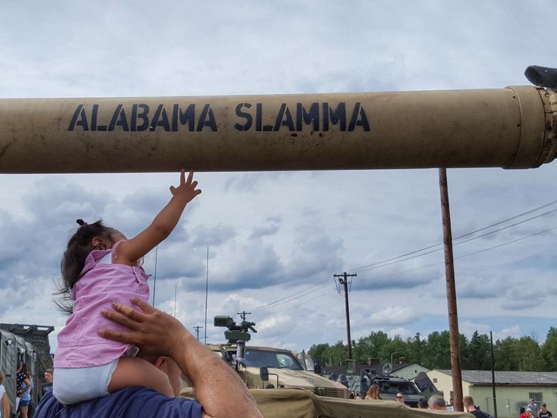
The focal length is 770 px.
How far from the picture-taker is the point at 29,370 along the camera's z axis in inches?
821

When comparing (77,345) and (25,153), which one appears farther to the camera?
(25,153)

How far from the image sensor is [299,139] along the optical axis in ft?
8.09

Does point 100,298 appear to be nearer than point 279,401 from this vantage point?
Yes

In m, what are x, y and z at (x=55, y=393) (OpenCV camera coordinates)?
(-0.54, 0.45, 1.86)

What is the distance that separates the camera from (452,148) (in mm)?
2477

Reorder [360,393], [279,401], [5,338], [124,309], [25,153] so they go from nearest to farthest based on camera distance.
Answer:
[124,309] < [25,153] < [279,401] < [5,338] < [360,393]

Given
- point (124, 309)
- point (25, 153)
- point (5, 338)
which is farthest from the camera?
point (5, 338)

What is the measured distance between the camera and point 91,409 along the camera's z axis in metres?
1.79

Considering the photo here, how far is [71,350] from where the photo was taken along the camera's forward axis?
6.05 ft

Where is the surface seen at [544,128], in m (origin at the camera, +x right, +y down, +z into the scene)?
(0.82, -0.25, 2.48)

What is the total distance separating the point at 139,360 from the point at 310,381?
468 inches

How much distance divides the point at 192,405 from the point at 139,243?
534mm

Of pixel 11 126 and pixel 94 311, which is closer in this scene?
pixel 94 311

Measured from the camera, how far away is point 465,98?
2507mm

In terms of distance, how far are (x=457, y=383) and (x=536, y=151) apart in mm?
19275

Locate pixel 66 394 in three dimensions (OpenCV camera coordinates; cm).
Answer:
(-51, 44, 181)

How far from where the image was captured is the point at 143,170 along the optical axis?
8.14ft

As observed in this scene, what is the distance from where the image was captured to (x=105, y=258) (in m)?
2.03

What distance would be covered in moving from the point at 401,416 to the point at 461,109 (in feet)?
13.4

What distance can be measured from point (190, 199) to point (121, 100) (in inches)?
17.9

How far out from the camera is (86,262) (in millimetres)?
2051

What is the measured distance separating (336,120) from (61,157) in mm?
890
